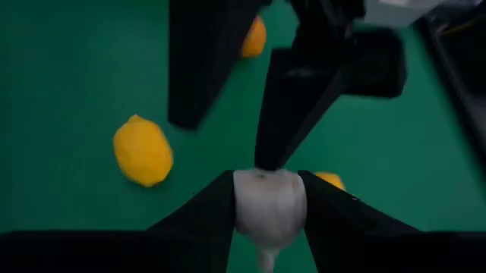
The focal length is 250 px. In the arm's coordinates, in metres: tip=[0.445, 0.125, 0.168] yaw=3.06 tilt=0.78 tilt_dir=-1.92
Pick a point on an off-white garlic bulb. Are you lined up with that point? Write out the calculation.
Off-white garlic bulb: pixel (267, 204)
Spot straight below the gripper: (268, 179)
Gap right in the image ≈ -0.007 m
Gap up in the image ≈ -0.013 m
Image right, in the arm's axes = (cos(yaw), sin(yaw)) = (cos(3.06), sin(3.06)) = (-0.997, 0.082)
Image up, in the arm's axes = (-sin(yaw), cos(yaw)) = (-0.082, -0.997)
Move = gap right × image right + gap up × image up = -0.007 × (-0.997, 0.082) + (-0.013) × (-0.082, -0.997) = (0.008, 0.012) m
New position = tip + move = (0.445, 0.125) + (0.008, 0.012) = (0.453, 0.137) m
Distance to move = √(0.008² + 0.012²) = 0.014 m
Lined up (within 0.02 m)? 0.014 < 0.02, so yes
